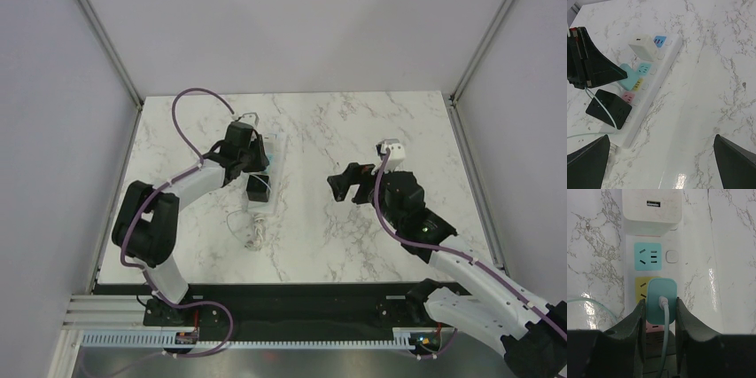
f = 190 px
side offset the strip seen at (x=655, y=71) ... 16 millimeters left
the plug seen at (x=629, y=83) offset left or right ... 70 millimeters left
the black adapter seen at (x=608, y=108) sideways correction ... 104 millimeters left
